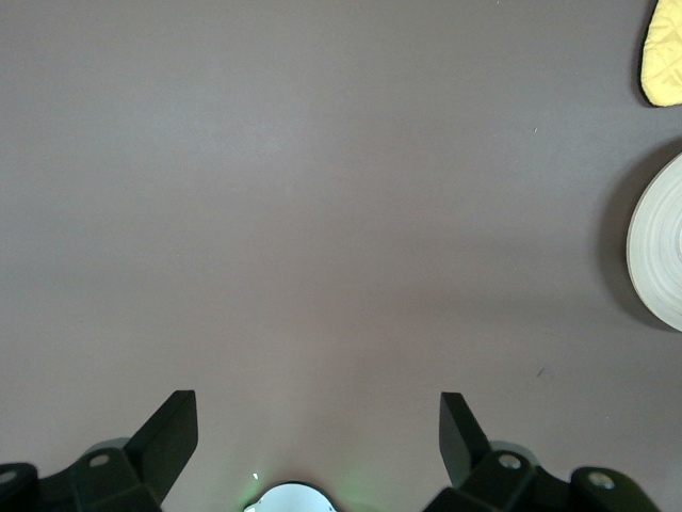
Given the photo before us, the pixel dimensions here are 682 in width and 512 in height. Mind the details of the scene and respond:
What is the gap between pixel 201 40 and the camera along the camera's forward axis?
0.59 meters

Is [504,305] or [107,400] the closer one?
[504,305]

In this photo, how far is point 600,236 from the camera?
2.025 feet

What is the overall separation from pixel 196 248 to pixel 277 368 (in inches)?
9.32

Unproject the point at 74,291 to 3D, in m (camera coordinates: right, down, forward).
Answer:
(-0.449, 0.052, 0.680)

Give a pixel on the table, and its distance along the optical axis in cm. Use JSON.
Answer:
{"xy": [318, 400], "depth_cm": 69.4}

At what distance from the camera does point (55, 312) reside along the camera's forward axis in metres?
0.69

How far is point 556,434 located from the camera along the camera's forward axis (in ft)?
2.24

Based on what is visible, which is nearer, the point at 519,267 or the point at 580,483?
the point at 580,483

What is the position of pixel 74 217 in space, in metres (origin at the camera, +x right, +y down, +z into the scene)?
(-0.432, -0.070, 0.655)

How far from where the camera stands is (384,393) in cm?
68.5

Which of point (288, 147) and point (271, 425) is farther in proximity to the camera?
point (271, 425)

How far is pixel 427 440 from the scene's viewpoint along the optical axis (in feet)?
2.29

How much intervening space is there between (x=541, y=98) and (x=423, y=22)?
199 mm

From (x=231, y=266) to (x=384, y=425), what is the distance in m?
0.37

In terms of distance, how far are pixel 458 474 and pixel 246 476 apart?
2.349 ft

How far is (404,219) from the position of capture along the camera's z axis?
62.6cm

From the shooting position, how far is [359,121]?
1.972 ft
